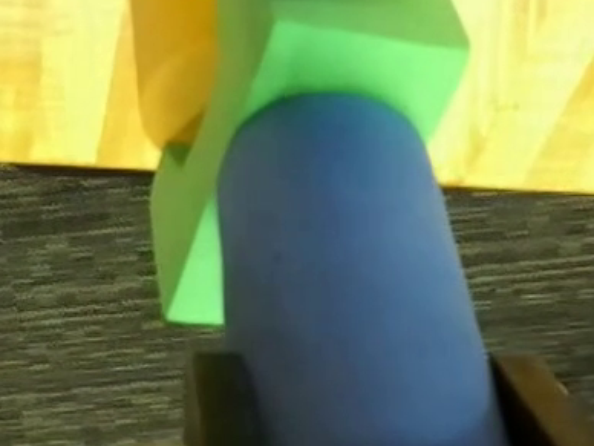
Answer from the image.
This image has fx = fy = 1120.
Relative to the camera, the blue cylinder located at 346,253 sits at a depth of 16.8 centimeters.
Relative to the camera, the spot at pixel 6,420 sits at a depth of 243.2 centimeters.
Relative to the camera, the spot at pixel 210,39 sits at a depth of 22.6 centimeters.
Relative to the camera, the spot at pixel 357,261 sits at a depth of 16.6 centimeters.
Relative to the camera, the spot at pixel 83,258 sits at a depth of 209.6 centimeters.
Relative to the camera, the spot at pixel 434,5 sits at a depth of 20.1 centimeters.
